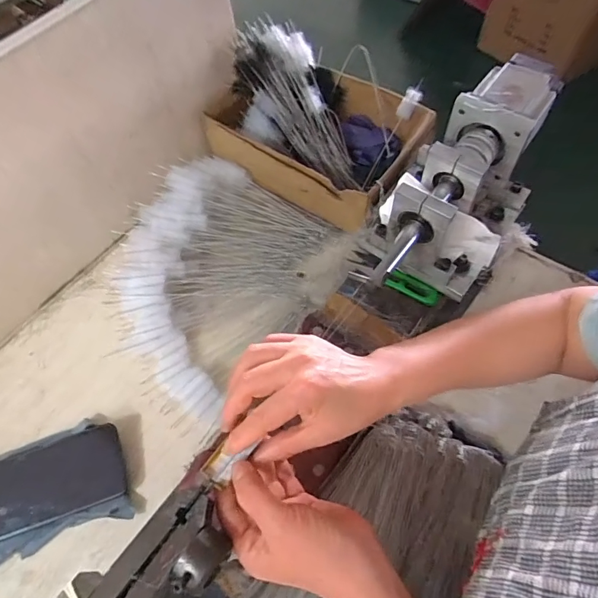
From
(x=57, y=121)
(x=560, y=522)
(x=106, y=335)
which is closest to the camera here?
(x=560, y=522)

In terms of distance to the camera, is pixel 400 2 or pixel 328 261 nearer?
pixel 328 261

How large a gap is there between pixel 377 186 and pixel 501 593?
0.42 meters

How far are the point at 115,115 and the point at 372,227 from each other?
1.088ft

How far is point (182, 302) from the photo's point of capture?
56.5 cm

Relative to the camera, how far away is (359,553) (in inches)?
11.88

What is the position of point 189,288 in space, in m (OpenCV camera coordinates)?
(-0.136, -0.013, 0.565)

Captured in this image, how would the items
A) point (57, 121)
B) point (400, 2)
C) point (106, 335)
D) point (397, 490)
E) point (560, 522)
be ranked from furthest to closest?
point (400, 2), point (106, 335), point (57, 121), point (397, 490), point (560, 522)

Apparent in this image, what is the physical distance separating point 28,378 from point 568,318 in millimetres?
595

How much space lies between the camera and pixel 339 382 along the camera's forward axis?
32.8 centimetres

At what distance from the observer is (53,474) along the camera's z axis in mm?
481

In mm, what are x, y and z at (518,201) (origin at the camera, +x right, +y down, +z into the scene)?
(261, -116, 541)

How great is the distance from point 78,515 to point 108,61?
19.16 inches

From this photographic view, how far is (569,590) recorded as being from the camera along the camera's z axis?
0.23 m

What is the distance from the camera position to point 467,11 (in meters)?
2.07

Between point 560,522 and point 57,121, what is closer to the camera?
point 560,522

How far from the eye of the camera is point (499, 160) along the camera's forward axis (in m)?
0.53

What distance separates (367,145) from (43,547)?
631mm

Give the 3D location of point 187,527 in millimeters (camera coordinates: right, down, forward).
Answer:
(-78, 159, 317)

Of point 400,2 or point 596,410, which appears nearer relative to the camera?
point 596,410

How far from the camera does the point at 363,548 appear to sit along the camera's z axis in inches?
12.01

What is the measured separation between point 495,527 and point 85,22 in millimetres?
588

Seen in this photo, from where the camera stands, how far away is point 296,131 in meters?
0.65
